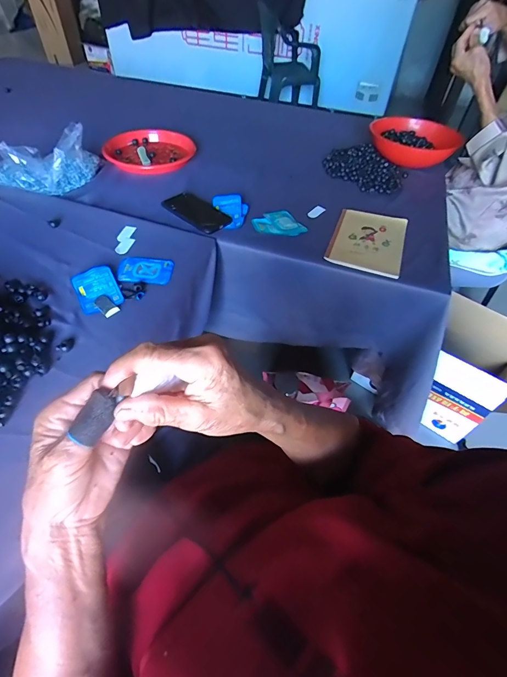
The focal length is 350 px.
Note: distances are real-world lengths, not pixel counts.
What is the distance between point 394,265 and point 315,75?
6.531 ft

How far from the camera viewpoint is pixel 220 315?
2.839 ft

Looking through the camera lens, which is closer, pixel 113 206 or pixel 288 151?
pixel 113 206

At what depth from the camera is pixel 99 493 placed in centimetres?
25.9

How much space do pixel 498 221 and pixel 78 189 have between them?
1.037 m

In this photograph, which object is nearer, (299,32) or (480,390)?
(480,390)

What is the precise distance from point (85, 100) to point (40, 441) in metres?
1.408

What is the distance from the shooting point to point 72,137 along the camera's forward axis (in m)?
0.761

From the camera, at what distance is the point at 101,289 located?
23.18 inches

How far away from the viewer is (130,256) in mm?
654

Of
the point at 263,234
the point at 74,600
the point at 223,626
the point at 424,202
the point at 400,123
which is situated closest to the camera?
the point at 223,626

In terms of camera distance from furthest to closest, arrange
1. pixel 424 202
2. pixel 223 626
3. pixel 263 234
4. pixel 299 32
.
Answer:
pixel 299 32 → pixel 424 202 → pixel 263 234 → pixel 223 626

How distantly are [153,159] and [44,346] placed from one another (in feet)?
2.143

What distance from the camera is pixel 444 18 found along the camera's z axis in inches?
79.87

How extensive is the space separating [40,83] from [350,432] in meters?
1.612

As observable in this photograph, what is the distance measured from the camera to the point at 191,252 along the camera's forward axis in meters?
0.665

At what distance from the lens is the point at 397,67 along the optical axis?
2.244m

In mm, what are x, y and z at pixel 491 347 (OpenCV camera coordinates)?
(732, 26, 1069)

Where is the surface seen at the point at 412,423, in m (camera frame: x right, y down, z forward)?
(0.380, 0.203, 0.828)

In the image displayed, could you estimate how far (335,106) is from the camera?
240.6 centimetres

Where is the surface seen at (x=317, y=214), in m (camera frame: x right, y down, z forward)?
(0.146, -0.280, 0.784)
